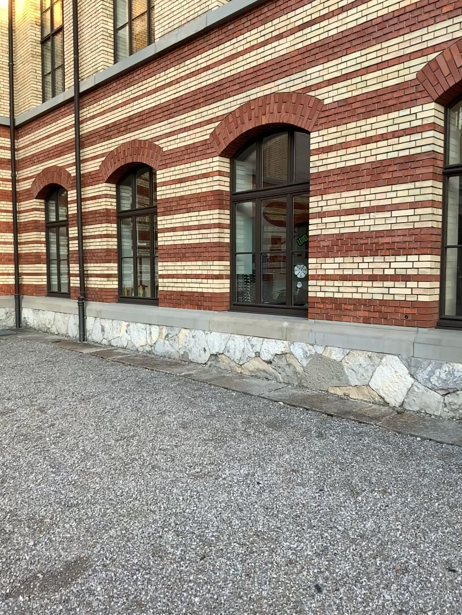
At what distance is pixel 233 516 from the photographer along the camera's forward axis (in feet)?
10.5

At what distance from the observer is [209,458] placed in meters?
4.17

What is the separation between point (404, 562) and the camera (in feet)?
8.94

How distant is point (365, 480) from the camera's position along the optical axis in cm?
373

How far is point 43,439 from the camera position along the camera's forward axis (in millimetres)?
4508

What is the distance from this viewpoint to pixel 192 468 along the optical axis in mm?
3979

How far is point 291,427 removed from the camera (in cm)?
495

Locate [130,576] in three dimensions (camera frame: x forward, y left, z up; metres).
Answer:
(2.60, 0.51, -1.41)

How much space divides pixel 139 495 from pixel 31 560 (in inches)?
35.2

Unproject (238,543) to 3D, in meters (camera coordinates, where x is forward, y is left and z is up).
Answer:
(2.91, -0.05, -1.38)

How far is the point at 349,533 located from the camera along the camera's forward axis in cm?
300

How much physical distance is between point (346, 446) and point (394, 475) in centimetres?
65

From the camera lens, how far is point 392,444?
447 cm

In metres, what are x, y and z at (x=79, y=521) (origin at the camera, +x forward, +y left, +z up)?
(3.16, 0.93, -1.37)
